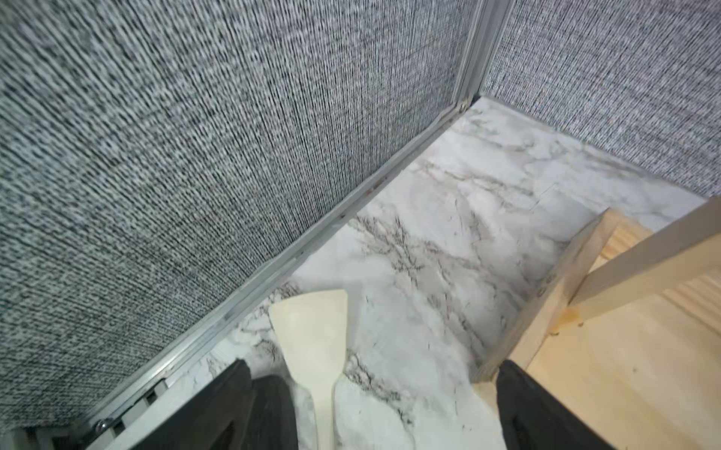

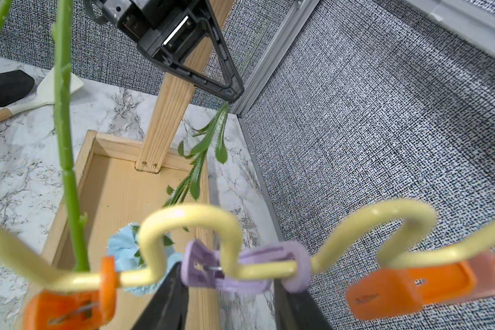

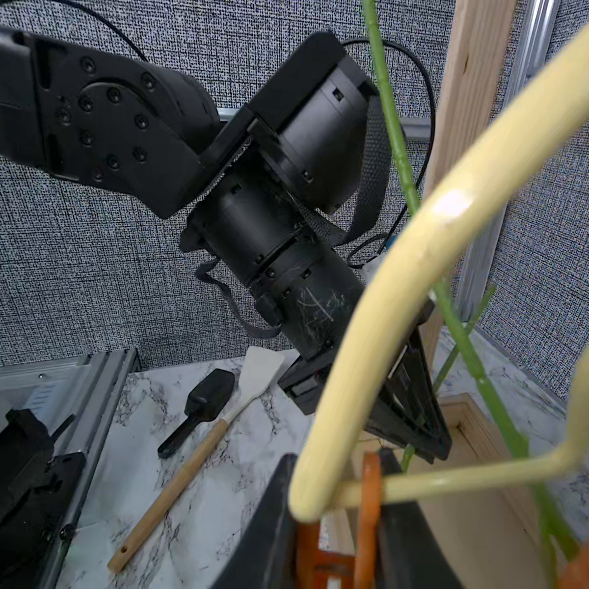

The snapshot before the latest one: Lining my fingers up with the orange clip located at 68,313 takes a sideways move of 0.057m to the left.
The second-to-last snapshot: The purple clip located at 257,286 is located 0.013m from the end effector's fingertips.
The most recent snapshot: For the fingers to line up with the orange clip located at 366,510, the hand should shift 0.006m to the right.
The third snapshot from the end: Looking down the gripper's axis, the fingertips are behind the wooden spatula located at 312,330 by 0.099m.
